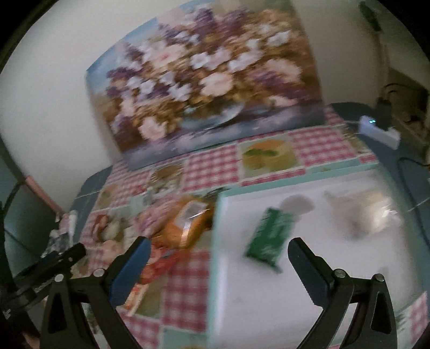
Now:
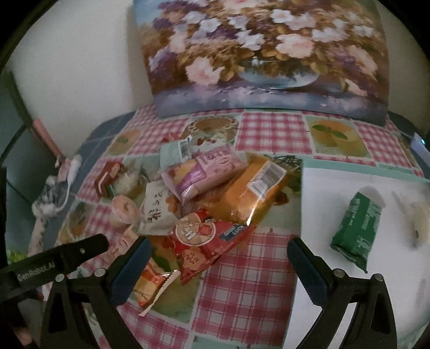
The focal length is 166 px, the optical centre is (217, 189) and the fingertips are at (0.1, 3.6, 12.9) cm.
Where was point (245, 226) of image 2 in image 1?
[175, 249]
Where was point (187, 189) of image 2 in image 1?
[145, 230]
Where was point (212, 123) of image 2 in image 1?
[166, 171]
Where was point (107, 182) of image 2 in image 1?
[99, 231]
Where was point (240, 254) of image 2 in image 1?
[185, 268]
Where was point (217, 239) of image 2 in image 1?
[158, 259]
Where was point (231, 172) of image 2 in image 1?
[170, 214]
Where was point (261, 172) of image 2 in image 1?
[182, 211]
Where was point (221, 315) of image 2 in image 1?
[179, 311]
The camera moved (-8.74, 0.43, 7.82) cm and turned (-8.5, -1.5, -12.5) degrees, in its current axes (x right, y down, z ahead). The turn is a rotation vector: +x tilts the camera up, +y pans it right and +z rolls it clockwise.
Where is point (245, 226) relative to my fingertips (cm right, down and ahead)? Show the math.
Same point in image 1: (175, 249)
Lens distortion: too large to triangulate
Depth ≈ 14.0 cm
Right of the camera ≈ 2.4 cm
Down from the camera ≈ 3.3 cm
From the fingertips = (right, down, depth) - fingertips = (2.4, 3.3, 14.0) - (0.1, 3.6, 12.9) = (2.3, -0.3, 1.1) cm
If I closed now, would that point be between the fingertips? maybe
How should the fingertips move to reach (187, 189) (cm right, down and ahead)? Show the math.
Same point in image 1: (145, 230)
Lens distortion: too large to triangulate
Depth ≈ 18.7 cm
Right of the camera = (x - centre x) * depth / focal length = (187 - 217) * 18.7 / 166 = -3.4 cm
Down from the camera = (y - centre y) * depth / focal length = (189 - 189) * 18.7 / 166 = 0.0 cm
From the fingertips = (right, down, depth) - fingertips = (-3.4, 0.0, 18.7) - (0.1, 3.6, 12.9) = (-3.5, -3.6, 5.8) cm
If I closed now, would that point be between the fingertips? no
